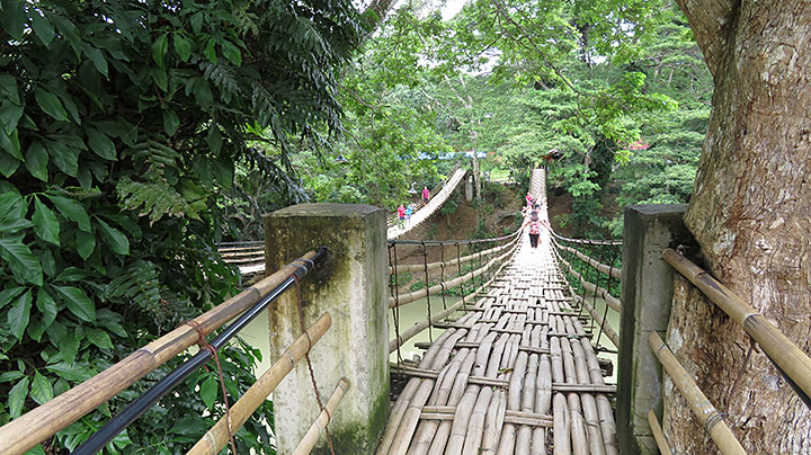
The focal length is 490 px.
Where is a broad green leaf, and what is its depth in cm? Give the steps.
Location: (45, 222)
Edge pixels: (35, 197), (53, 243)
Apparent size = √((53 - 35)² + (243 - 197)²) = 49 px
Physical size ≈ 16.0 cm
Depth = focal length × physical size / apparent size = 490 × 16.0 / 49 = 160.0 cm
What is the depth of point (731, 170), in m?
1.58
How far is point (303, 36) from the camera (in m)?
2.02
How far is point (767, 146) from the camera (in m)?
1.50
